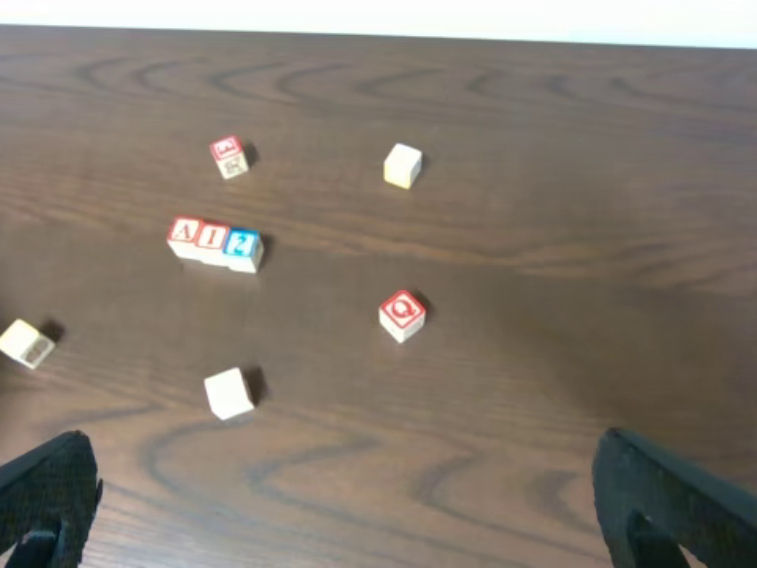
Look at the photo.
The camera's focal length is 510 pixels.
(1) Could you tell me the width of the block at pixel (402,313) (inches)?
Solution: Maybe 1.5 inches.
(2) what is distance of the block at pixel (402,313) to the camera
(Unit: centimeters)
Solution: 45.3 centimeters.
